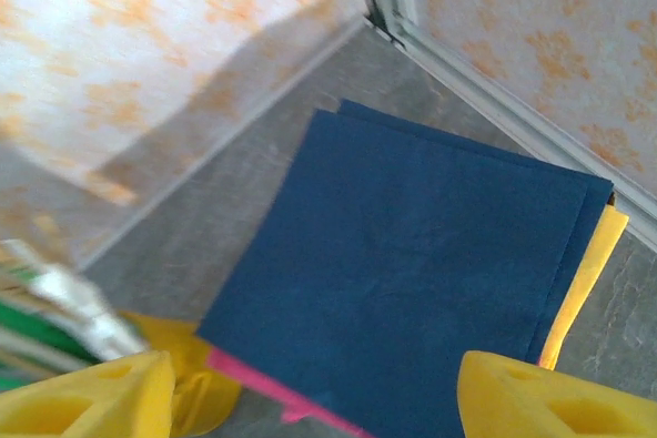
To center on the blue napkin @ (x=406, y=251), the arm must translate right.
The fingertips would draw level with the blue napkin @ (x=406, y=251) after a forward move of 18.0 centimeters.
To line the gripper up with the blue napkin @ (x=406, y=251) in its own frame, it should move 6.0 centimeters to the right and 7.9 centimeters down.
